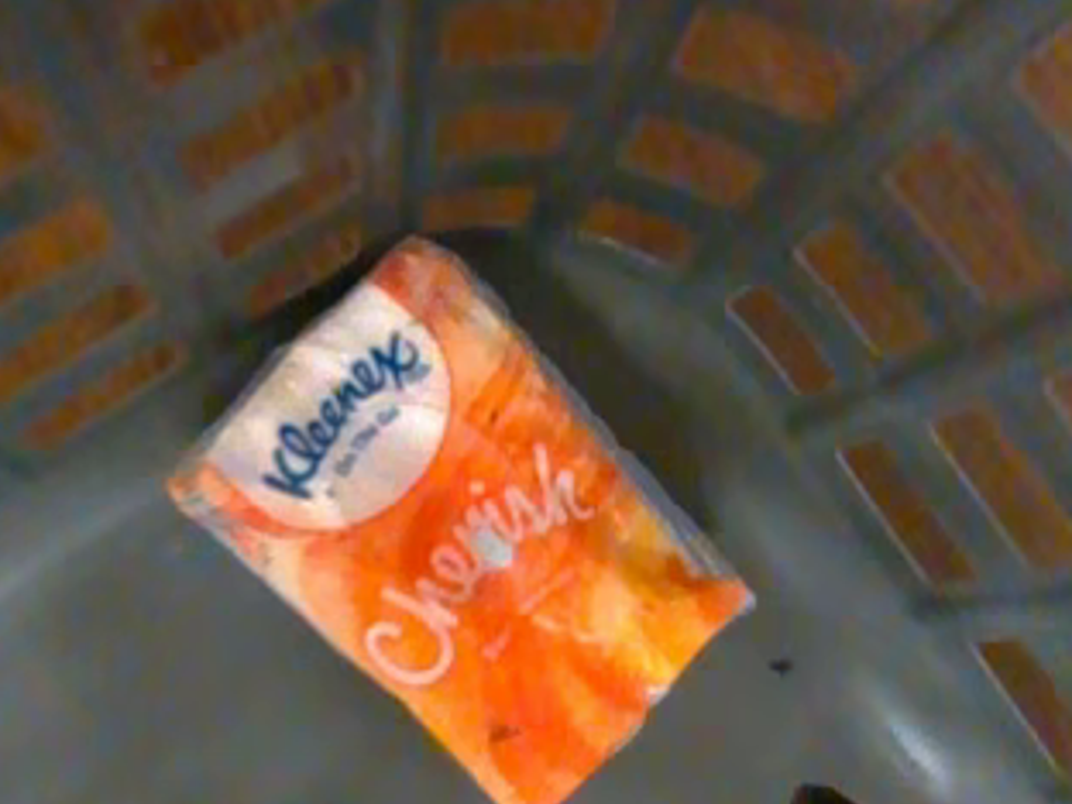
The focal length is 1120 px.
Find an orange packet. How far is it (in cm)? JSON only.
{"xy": [414, 482], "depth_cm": 15.7}
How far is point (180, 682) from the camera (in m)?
0.184
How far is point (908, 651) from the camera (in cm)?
18.3
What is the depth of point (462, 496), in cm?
15.7
